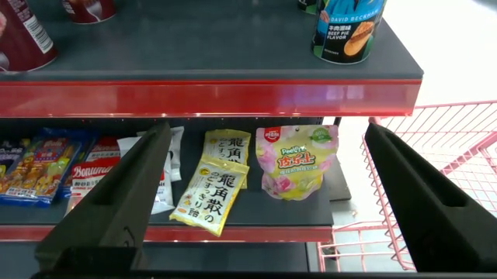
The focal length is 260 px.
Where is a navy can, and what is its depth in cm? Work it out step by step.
Pixel: (349, 18)
Edges: (316, 24), (374, 33)
Span in pixels = sqrt((374 - 316)^2 + (33 - 24)^2) = 59 px
Real span: about 6.0 cm
Distance = focal length * real span / span in pixels = 260 * 6.0 / 59 = 26.4 cm
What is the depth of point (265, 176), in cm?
63.9
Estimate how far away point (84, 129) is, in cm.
79.7
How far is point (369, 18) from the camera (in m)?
0.245
